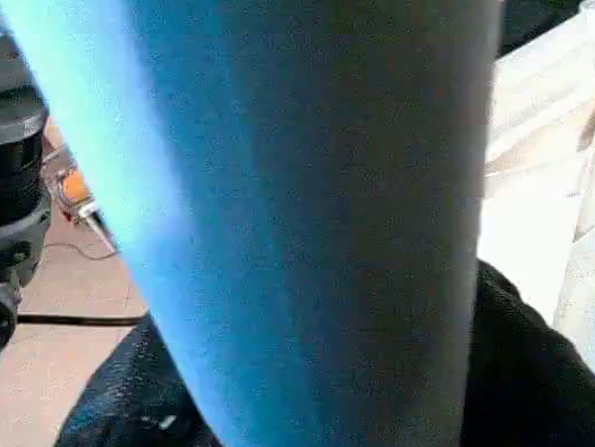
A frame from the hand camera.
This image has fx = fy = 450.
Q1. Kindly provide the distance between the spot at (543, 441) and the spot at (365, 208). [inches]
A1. Roughly 1.8in in a straight line.

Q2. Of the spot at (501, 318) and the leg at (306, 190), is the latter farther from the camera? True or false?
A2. false

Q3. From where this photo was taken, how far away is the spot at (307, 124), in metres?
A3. It's roughly 0.039m from the lens.

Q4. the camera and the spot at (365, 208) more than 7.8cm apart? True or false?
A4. false

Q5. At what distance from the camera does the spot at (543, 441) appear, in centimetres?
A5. Its depth is about 6.2cm.

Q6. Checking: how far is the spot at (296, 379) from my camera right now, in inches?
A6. Roughly 2.1in.

